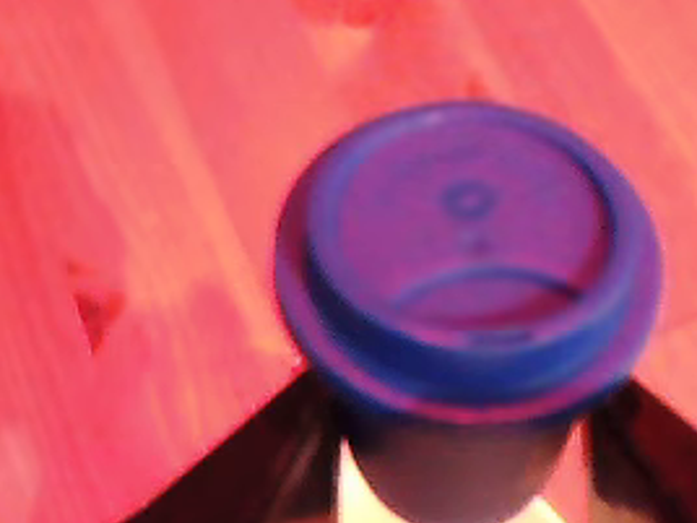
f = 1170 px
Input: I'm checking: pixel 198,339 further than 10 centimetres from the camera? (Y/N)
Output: Y.
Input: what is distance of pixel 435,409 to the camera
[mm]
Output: 101 millimetres.
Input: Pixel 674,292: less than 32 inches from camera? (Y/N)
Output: Y.
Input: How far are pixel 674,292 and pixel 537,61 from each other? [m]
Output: 0.090 metres.
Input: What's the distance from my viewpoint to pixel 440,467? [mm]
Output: 112 millimetres.
